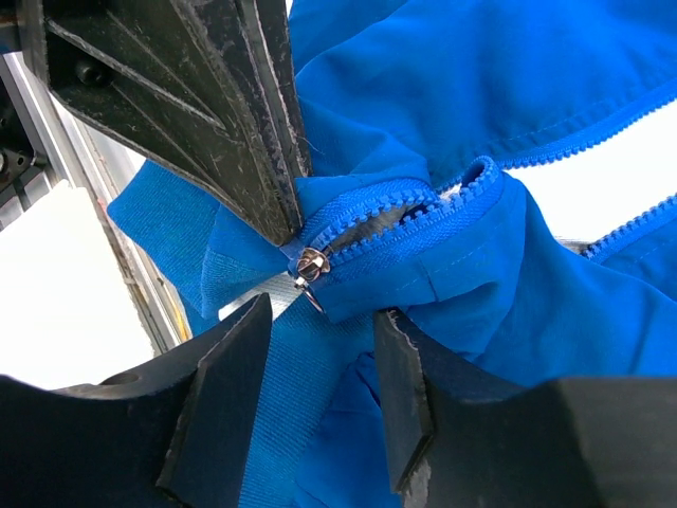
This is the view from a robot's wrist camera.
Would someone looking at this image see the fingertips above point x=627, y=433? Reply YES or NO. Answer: YES.
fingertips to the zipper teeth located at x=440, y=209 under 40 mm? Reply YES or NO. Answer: NO
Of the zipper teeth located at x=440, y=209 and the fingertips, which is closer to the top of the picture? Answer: The zipper teeth located at x=440, y=209 is nearer the top of the picture than the fingertips.
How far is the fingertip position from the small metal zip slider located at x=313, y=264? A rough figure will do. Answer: About 3 cm straight-line.
